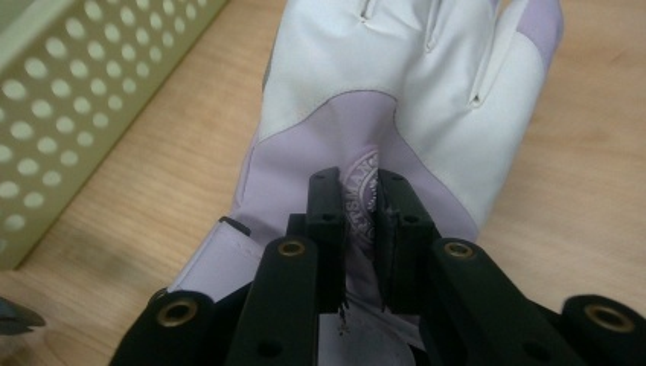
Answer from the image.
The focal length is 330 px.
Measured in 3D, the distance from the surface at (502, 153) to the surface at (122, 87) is 225 millimeters.
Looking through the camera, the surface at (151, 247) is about 193 millimeters away.
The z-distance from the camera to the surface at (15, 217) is 185 millimeters.
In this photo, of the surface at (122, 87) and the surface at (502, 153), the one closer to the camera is the surface at (502, 153).
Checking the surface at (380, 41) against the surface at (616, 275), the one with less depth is the surface at (380, 41).
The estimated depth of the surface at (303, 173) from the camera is 105 millimeters.
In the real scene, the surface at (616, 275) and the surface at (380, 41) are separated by 161 millimeters, point to point.
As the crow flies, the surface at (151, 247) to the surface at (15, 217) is 75 millimeters.
